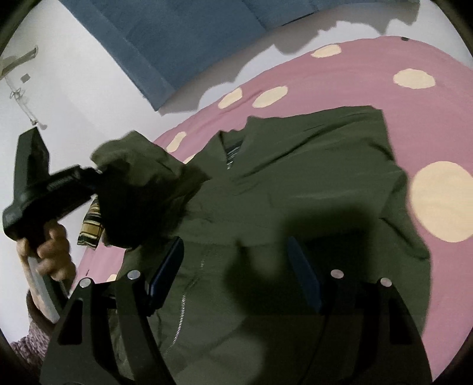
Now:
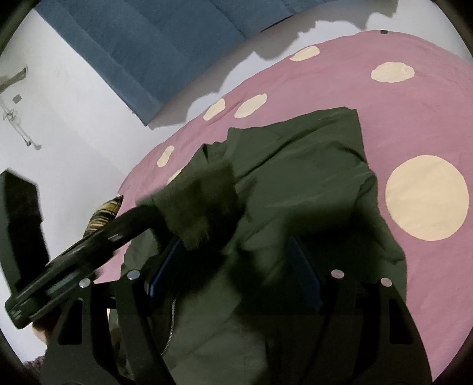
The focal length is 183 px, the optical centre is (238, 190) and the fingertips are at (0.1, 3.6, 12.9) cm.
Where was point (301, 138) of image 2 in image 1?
[330, 131]
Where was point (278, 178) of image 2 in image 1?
[306, 169]
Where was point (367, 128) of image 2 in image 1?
[392, 129]
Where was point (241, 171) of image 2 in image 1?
[264, 159]
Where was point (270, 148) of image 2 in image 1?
[296, 139]
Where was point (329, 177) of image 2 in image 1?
[360, 172]
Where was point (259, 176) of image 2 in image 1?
[284, 165]
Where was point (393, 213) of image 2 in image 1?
[417, 213]
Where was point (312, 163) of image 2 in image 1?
[343, 156]
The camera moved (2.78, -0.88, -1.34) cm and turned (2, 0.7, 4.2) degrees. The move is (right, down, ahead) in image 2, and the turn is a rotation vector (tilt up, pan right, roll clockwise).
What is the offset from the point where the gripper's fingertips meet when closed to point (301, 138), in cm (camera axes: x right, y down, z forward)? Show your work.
Match in image 1: (330, 131)
Lens distortion: too large to triangulate
Depth by eye ≈ 23.7 cm
Right of the camera ≈ 8.7 cm
Down from the camera ≈ -7.1 cm
Offset = (right, down, depth) − fingertips = (8.7, -7.1, 23.7) − (0.1, 3.6, 12.9) = (8.6, -10.7, 10.8) cm
Between the fingers? no
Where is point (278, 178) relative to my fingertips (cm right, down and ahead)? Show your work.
Match in image 1: (306, 169)
Lens distortion: too large to triangulate
Depth by eye ≈ 21.9 cm
Right of the camera = (x − centre x) × depth / focal length = (278 − 238) × 21.9 / 183 = 4.8 cm
Down from the camera = (y − centre y) × depth / focal length = (178 − 190) × 21.9 / 183 = -1.4 cm
Offset = (right, down, depth) − fingertips = (4.8, -1.4, 21.9) − (0.1, 3.6, 12.9) = (4.7, -5.0, 9.0) cm
Between the fingers? no
